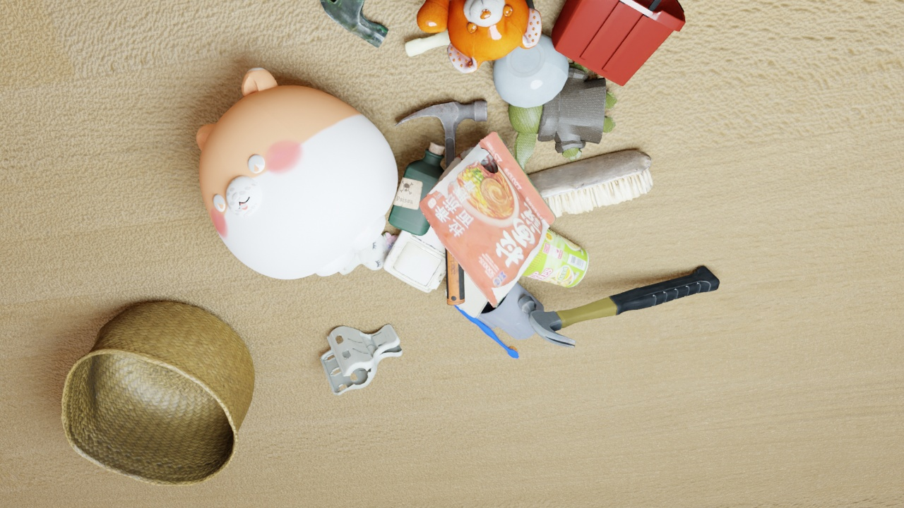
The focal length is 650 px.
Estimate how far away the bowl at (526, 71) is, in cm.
88.3
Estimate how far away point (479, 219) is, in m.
0.82
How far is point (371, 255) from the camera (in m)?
1.07
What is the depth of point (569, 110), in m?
0.89
